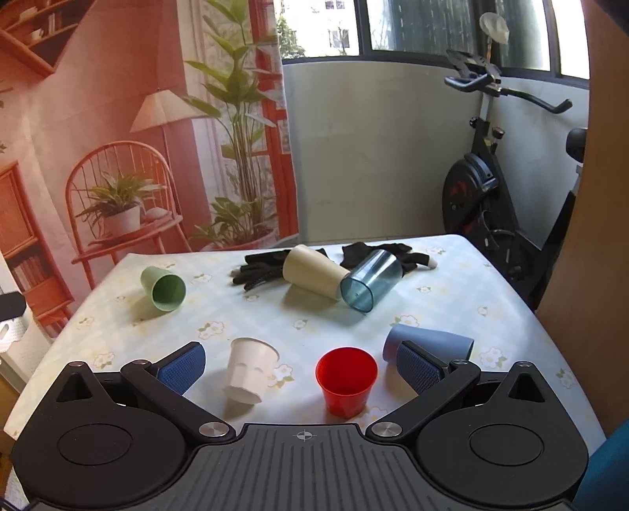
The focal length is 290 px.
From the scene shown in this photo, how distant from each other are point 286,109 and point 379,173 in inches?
24.59

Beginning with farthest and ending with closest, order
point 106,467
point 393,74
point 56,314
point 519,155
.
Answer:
point 393,74
point 519,155
point 56,314
point 106,467

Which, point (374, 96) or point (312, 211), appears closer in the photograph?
point (374, 96)

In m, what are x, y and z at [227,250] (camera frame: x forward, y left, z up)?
(1.191, 0.318, 0.102)

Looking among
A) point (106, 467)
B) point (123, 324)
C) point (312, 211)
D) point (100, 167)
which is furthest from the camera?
point (312, 211)

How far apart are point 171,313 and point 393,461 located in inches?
20.51

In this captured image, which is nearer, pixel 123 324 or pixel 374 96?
pixel 123 324

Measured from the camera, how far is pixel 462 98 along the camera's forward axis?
3.783 feet

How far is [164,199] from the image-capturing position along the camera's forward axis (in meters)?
0.956

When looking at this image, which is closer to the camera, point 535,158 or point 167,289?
point 167,289

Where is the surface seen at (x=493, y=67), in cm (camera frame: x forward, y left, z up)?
(81.0, -80.5, 87.8)

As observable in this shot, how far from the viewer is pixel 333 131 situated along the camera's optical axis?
1.322 metres

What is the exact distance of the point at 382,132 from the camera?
131.5 cm

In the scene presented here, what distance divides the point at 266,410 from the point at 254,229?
0.965 meters

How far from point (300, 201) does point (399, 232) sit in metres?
0.595

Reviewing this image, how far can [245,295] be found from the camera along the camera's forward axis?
0.526 m

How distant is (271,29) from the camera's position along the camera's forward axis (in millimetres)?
826

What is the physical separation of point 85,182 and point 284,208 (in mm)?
816

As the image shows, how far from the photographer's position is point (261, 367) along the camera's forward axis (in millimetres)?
334

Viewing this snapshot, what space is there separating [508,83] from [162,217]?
1.626 metres

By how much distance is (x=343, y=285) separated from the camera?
45.8 centimetres

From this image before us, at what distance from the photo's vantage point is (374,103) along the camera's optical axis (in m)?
1.234

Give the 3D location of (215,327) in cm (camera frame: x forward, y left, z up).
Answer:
(46.2, 14.4, -8.6)
